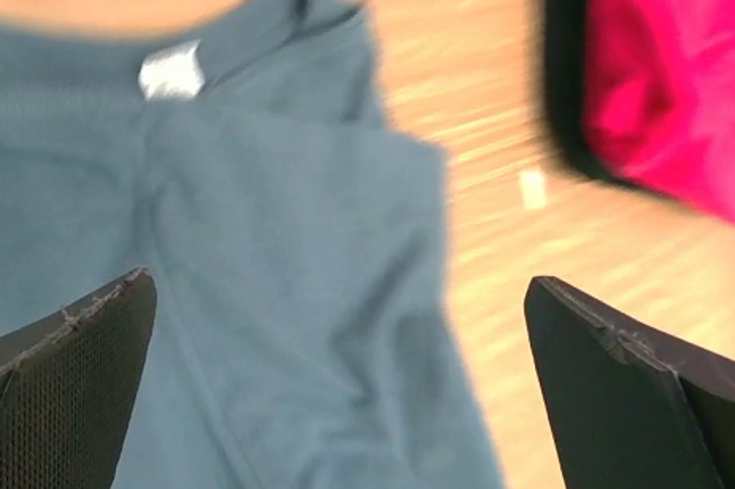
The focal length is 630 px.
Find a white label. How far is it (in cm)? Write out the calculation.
Pixel: (172, 72)
Opposite edges: (138, 80), (200, 68)
Size in pixels = √((200 - 138)² + (80 - 68)²) = 63 px
Physical size ≈ 3.1 cm
Depth = focal length · physical size / size in pixels = 630 · 3.1 / 63 = 31.0 cm
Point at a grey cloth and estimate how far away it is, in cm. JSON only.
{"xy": [310, 443], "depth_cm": 32.0}
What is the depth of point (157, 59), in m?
0.294
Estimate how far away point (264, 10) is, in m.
0.328
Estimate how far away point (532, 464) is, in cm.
40.9
